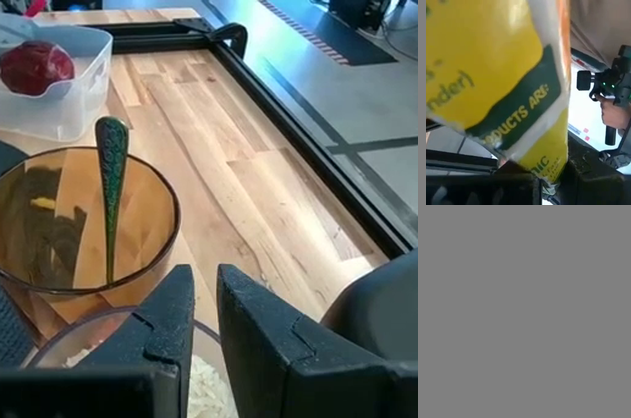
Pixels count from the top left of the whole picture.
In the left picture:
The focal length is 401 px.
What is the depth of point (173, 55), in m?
0.649
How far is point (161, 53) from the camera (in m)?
0.652
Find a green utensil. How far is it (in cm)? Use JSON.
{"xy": [112, 166], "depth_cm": 20.5}
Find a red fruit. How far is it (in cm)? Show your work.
Location: (33, 66)
Endpoints: (3, 83), (65, 51)
Size in pixels = sqrt((65 - 3)^2 + (83 - 51)^2) = 70 px
Actual size: about 8.2 cm
Depth = focal length * actual size / size in pixels = 401 * 8.2 / 70 = 47.0 cm
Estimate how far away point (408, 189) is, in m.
1.838
